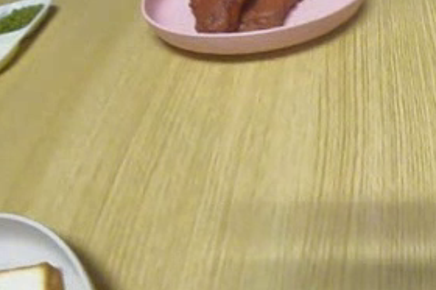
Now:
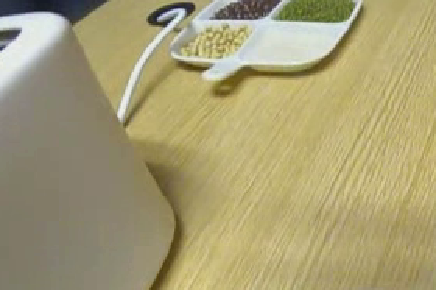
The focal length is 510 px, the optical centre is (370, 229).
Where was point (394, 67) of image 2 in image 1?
[56, 53]
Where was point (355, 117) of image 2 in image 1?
[17, 101]
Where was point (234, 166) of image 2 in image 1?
out of view
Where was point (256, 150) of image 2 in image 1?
out of view
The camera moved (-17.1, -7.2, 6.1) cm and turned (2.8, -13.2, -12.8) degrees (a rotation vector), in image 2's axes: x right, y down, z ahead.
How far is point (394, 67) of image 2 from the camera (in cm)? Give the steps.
In image 1: (56, 53)
Lens distortion: too large to triangulate
Depth by eye: about 39.1 cm
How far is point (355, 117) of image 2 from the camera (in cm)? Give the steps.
In image 1: (17, 101)
Lens distortion: too large to triangulate
Depth by eye: about 35.1 cm
